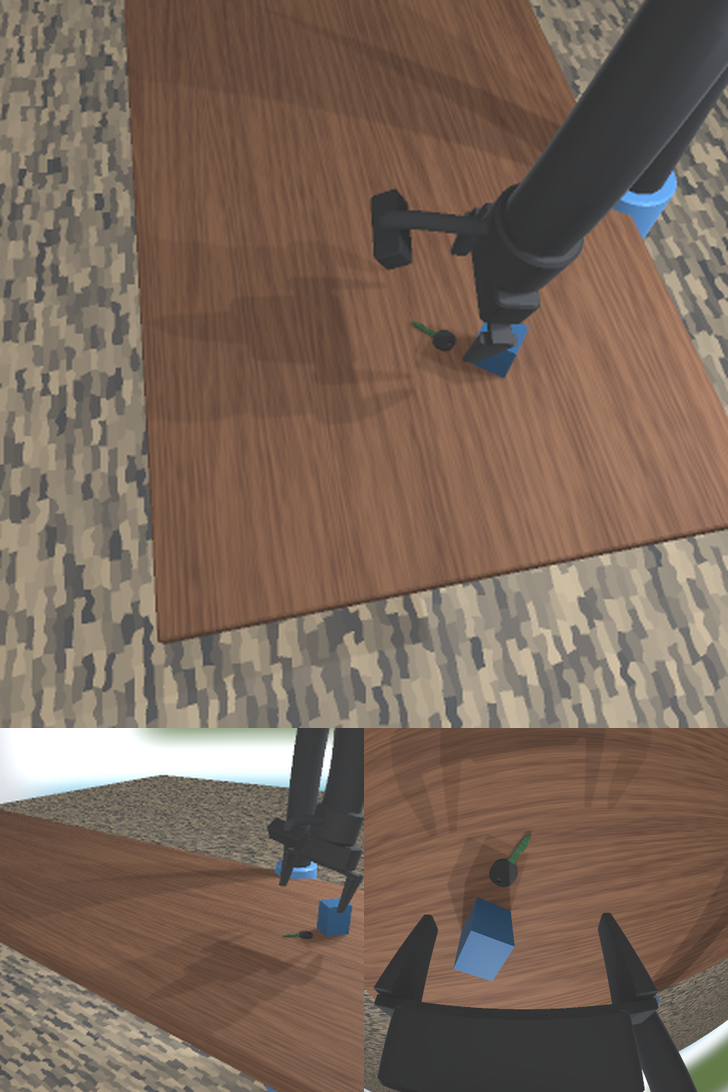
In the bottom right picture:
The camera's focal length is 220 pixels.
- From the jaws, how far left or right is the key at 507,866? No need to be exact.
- left: 0.01 m
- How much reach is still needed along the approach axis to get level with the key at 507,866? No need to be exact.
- 0.06 m
